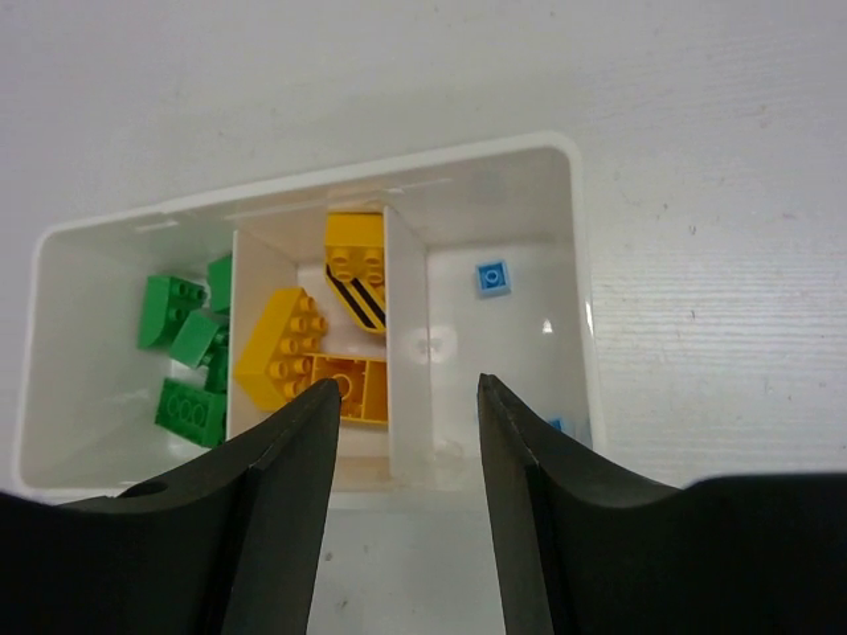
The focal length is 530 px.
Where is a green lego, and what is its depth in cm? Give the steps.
Location: (180, 349)
Edge pixels: (189, 365), (214, 314)
Span in pixels = sqrt((214 - 189)**2 + (365 - 314)**2) = 57 px
Actual span ~ 3.4 cm
Depth = focal length * actual span / span in pixels = 530 * 3.4 / 57 = 31.6 cm
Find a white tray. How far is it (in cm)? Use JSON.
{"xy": [449, 180], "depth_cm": 22.8}
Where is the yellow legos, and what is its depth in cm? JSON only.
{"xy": [281, 347], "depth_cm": 26.9}
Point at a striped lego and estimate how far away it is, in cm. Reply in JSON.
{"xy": [356, 278], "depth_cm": 28.0}
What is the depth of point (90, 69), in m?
0.43
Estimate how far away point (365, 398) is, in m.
0.26
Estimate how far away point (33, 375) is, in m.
0.27
